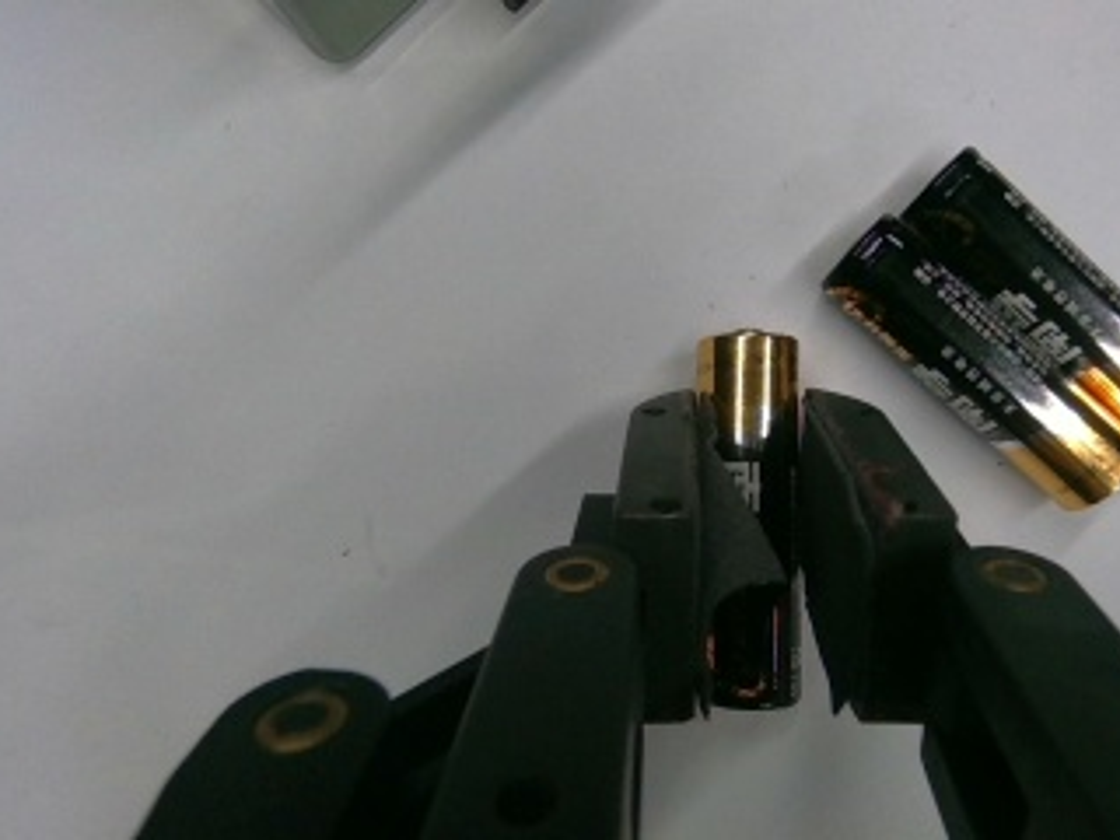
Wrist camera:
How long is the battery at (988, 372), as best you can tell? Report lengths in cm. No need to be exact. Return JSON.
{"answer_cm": 5}
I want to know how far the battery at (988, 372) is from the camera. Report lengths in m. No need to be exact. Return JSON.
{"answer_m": 0.10}
